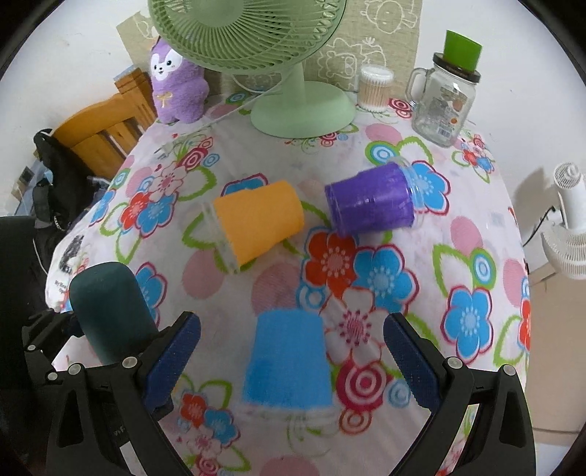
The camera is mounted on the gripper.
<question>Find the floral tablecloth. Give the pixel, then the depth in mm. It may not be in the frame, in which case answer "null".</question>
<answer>(366, 154), 271 millimetres</answer>
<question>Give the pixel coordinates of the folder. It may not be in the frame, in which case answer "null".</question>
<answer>null</answer>
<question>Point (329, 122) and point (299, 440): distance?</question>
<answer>roughly 390 millimetres</answer>
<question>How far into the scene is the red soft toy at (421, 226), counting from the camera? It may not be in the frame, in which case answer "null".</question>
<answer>null</answer>
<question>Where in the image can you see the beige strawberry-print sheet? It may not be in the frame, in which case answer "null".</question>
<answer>null</answer>
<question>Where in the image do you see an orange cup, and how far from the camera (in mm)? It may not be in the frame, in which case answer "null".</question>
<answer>(256, 223), 181 millimetres</answer>
